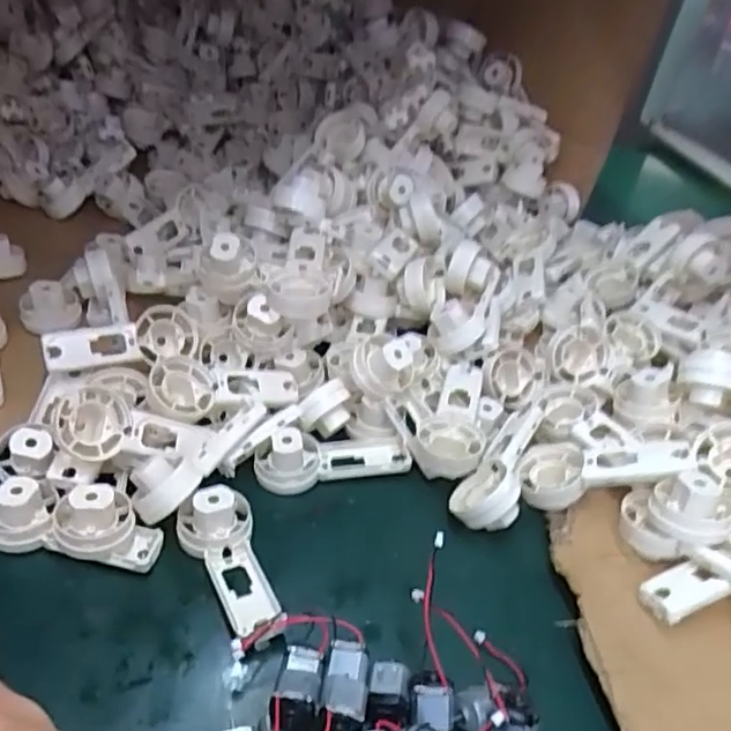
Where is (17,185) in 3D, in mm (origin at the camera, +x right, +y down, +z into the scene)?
(-306, -158, 619)

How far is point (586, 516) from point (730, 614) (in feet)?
0.278

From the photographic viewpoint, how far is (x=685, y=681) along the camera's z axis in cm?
32.2

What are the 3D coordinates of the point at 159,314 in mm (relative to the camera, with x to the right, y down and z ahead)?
(-133, -32, 453)

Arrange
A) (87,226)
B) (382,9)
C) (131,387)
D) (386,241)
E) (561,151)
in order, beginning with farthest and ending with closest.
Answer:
(382,9)
(561,151)
(87,226)
(386,241)
(131,387)

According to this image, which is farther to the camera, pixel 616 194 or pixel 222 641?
pixel 616 194

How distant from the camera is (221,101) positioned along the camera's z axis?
76.4cm

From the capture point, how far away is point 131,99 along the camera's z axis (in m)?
0.750

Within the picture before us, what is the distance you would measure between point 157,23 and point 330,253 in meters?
0.508

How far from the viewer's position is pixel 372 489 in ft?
1.359

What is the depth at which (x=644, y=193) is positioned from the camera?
44.28 inches

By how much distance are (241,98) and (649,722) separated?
68.8 cm

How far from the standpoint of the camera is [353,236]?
51.3cm

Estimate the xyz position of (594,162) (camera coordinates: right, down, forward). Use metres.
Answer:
(0.218, -0.193, 0.702)

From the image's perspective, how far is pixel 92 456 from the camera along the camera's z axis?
14.46 inches

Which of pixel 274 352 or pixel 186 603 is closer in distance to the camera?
pixel 186 603

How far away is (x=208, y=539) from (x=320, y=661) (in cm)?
9.0

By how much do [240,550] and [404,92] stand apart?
1.429 ft

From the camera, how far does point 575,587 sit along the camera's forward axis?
360mm

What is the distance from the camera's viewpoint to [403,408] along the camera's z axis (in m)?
0.444

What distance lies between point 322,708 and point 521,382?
283 mm

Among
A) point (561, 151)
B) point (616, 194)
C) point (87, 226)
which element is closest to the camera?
point (87, 226)

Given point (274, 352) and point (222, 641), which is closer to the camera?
point (222, 641)
